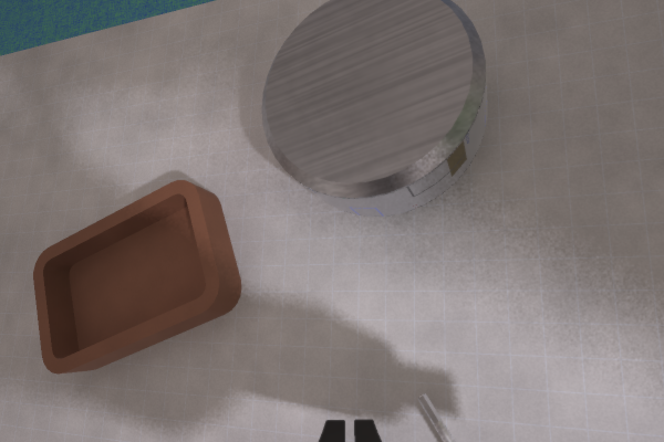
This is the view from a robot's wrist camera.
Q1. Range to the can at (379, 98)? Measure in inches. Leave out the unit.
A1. 5.8

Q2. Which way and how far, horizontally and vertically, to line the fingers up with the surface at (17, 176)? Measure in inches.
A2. 7.8 to the left, 3.9 up

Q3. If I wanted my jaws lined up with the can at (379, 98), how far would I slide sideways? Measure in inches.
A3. 0.4 to the right

